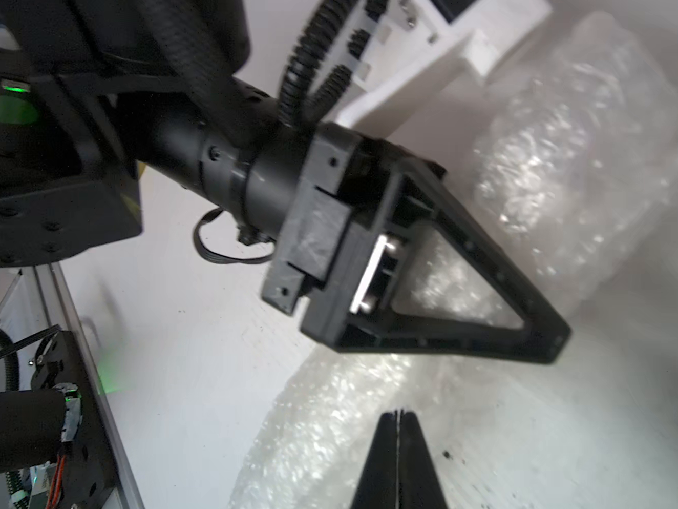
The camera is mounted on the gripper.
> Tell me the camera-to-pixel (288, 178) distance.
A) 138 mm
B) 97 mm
A
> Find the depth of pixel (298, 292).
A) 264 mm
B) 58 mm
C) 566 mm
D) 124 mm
D
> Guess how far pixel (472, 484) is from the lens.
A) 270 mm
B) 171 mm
B
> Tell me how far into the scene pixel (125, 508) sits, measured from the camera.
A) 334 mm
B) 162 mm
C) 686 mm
A
